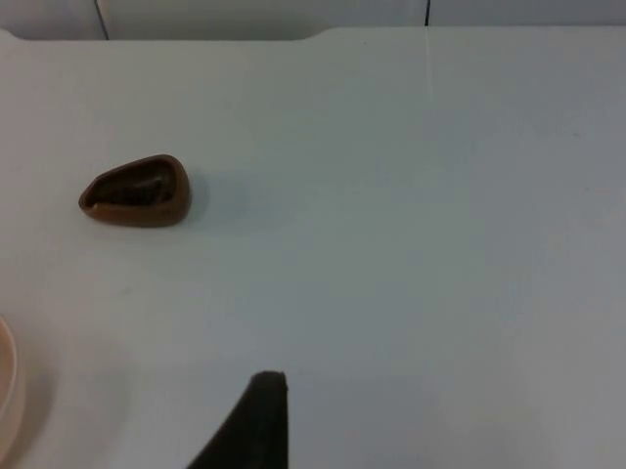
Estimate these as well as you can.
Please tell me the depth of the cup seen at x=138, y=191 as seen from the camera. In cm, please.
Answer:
Somewhere near 54.8 centimetres.
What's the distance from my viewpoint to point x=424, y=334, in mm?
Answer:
Its depth is about 444 millimetres.
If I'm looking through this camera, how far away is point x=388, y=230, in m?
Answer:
That's 0.513 metres.
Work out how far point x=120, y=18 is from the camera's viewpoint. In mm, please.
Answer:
Estimated at 738 millimetres.
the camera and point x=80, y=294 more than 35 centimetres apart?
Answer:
yes
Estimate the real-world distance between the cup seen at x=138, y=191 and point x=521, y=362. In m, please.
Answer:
Estimated: 0.357 metres.
